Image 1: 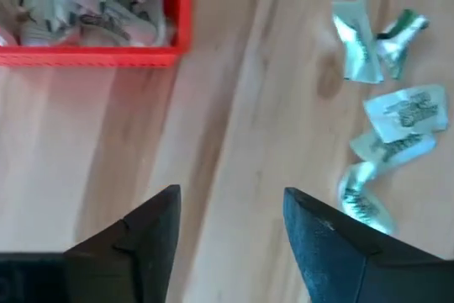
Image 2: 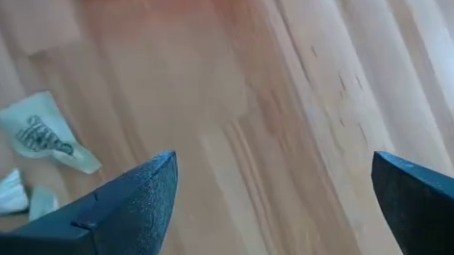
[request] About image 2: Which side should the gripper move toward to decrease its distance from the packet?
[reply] left
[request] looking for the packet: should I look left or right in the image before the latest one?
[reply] right
